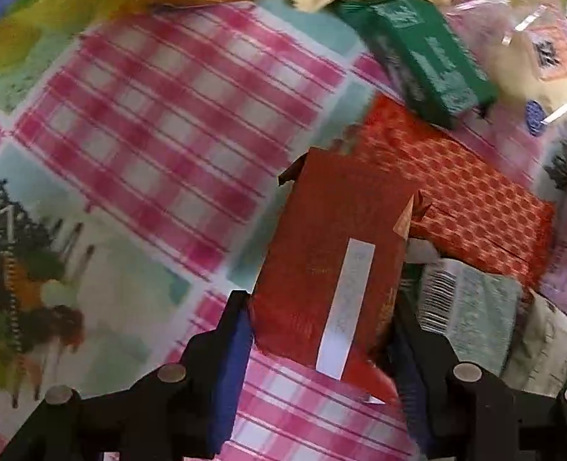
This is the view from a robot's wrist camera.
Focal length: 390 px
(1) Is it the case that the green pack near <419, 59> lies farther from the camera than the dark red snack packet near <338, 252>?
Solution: yes
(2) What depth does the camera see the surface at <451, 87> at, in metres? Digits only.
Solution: 0.16
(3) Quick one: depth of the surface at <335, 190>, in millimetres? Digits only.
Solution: 114
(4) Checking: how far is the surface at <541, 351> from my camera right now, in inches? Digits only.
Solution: 5
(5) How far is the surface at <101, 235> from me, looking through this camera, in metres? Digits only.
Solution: 0.15
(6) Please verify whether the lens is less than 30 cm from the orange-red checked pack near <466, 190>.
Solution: yes
